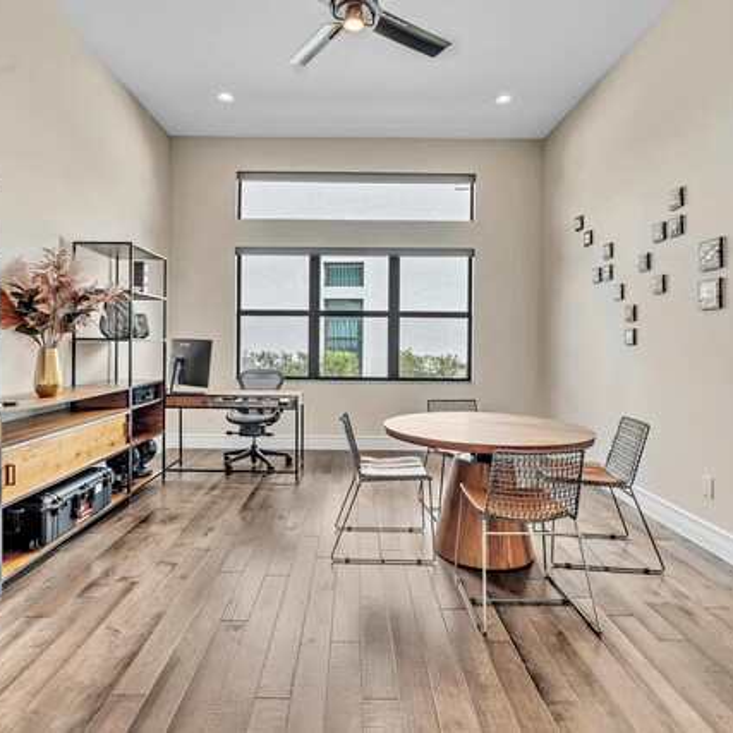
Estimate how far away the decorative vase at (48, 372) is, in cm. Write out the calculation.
Opposite edges: (47, 347), (47, 398)
True span ≈ 31.2 cm
Span in the image = 398 - 347 = 51 px
Focal length ≈ 540 px
Depth = focal length × true span / span in the image = 540 × 31.2 / 51 = 330.4 cm
